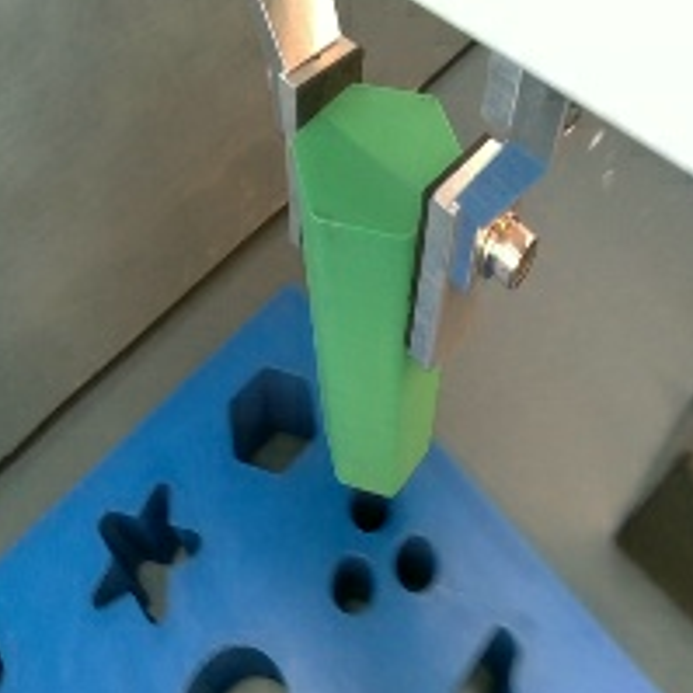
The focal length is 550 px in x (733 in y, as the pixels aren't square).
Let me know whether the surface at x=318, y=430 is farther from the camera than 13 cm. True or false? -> true
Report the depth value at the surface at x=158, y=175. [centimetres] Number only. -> 33.1
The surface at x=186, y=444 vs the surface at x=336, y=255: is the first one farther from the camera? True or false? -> true
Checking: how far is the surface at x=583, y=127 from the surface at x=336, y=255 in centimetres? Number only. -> 36.0
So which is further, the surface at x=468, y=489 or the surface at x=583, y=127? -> surface at x=583, y=127
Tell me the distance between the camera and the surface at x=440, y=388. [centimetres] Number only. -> 31.7
